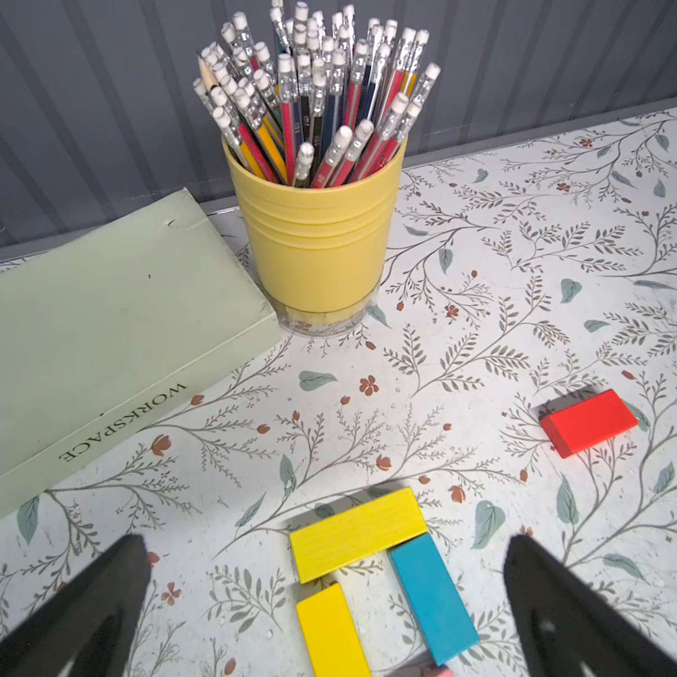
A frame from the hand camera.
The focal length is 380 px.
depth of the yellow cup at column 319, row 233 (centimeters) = 23.3
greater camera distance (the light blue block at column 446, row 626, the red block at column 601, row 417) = red block
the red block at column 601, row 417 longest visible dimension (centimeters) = 6.5
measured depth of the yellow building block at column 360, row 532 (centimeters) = 25.3
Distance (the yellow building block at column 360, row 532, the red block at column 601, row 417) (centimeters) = 20.0
